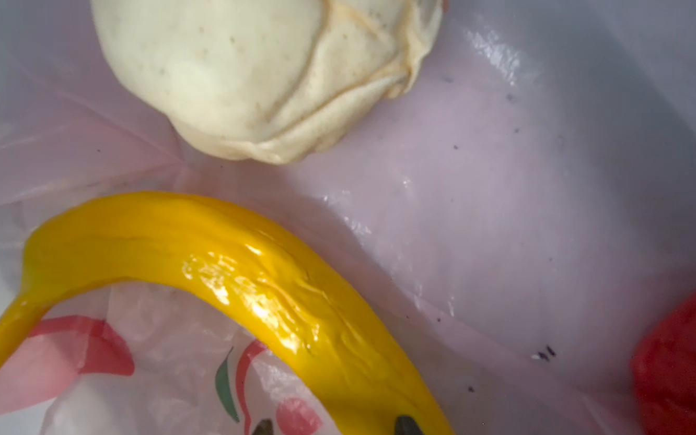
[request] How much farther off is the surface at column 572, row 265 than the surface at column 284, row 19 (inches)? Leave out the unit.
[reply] 2.0
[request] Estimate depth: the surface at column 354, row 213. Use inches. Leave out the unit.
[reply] 4.9
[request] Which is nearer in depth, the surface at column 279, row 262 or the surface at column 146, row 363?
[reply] surface at column 279, row 262
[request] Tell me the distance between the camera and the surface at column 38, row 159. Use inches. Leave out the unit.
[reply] 5.2
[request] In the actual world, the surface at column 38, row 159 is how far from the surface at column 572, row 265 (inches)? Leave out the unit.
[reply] 7.9
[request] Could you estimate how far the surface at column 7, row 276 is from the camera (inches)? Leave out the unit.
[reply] 5.2
